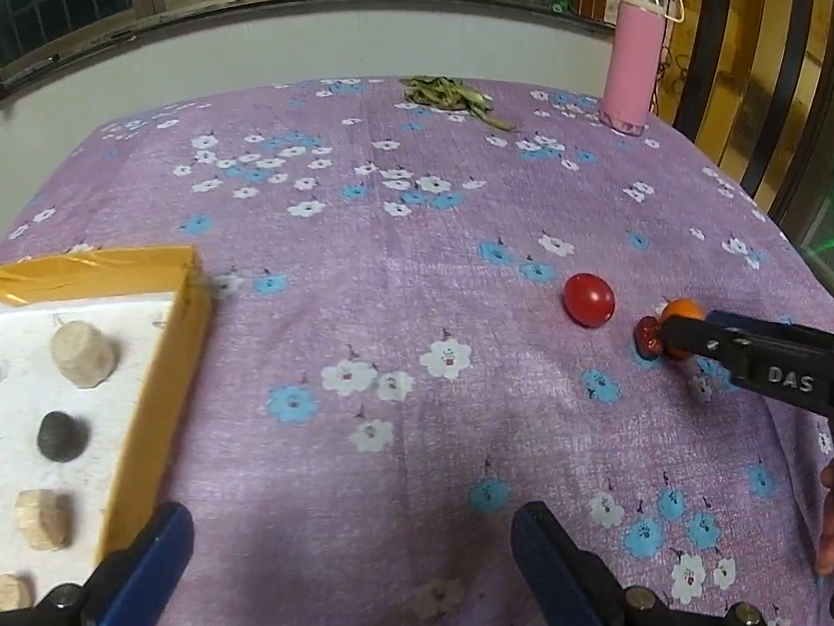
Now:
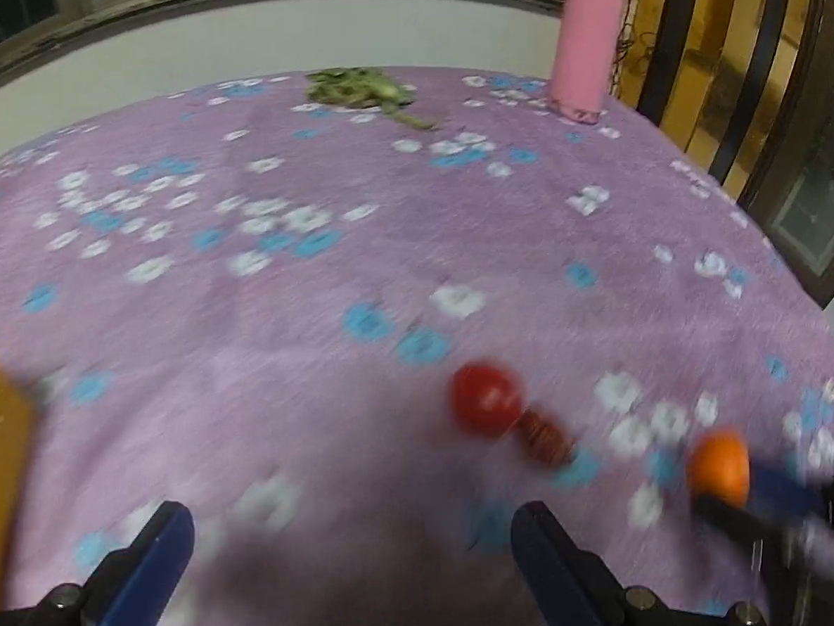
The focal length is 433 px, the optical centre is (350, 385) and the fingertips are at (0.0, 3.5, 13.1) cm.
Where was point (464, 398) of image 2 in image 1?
[577, 293]
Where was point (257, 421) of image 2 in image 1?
[429, 306]
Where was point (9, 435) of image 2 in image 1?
[198, 309]
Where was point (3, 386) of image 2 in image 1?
[197, 267]
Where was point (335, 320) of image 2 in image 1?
[472, 249]
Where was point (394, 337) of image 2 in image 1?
[516, 264]
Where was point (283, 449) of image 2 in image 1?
[451, 324]
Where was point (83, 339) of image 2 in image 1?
[253, 252]
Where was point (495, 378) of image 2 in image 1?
[596, 282]
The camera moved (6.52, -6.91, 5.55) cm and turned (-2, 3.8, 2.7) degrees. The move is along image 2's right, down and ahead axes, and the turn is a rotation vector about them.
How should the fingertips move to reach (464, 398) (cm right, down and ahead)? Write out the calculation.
Same point in image 1: (577, 293)
Lens distortion: too large to triangulate
Estimated depth ≈ 16.3 cm
Right of the camera = (x - centre x) · depth / focal length = (464 - 350) · 16.3 / 433 = 4.3 cm
Down from the camera = (y - centre y) · depth / focal length = (398 - 385) · 16.3 / 433 = 0.5 cm
From the fingertips = (right, down, depth) - fingertips = (4.3, 0.5, 16.3) - (0.0, 3.5, 13.1) = (4.3, -3.0, 3.2) cm
Would closing now pinch that exact spot? no
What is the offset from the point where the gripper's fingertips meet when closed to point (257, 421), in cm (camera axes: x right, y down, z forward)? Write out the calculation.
Same point in image 1: (429, 306)
Lens distortion: small
Corrected for the turn = (429, 306) rotated by (2, -3.8, -2.7) degrees = (396, 288)
Shift in x = 396 - 257 = 139 px
Pixels from centre = 396 - 350 = 46 px
Depth = (focal length · move right - pixels from centre · move ahead) / shift = (433 · 6.52 - 46 · 5.55) / 139 = (2823.16 - 255.3) / 139 = 2567.86 / 139 = 18.5 cm
Right of the camera = (x - centre x) · depth / focal length = (257 - 350) · 18.5 / 433 = -4.0 cm
Down from the camera = (y - centre y) · depth / focal length = (421 - 385) · 18.5 / 433 = 1.5 cm
From the fingertips = (right, down, depth) - fingertips = (-4.0, 1.5, 18.5) - (0.0, 3.5, 13.1) = (-4.0, -2.0, 5.4) cm
Would closing now pinch that exact spot? no
